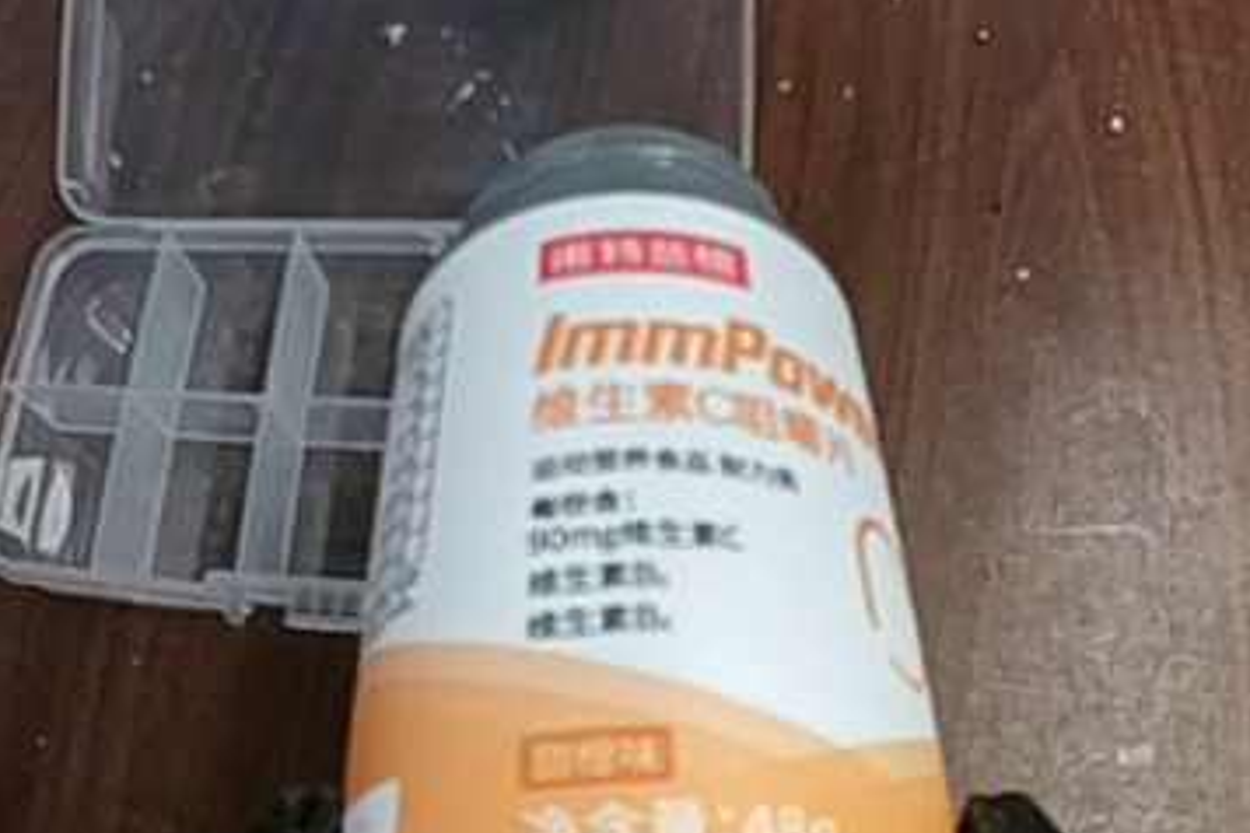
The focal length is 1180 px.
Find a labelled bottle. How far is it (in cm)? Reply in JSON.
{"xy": [653, 820], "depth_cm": 7.0}
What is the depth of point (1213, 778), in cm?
16.0
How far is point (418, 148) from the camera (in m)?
0.22
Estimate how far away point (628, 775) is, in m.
0.07
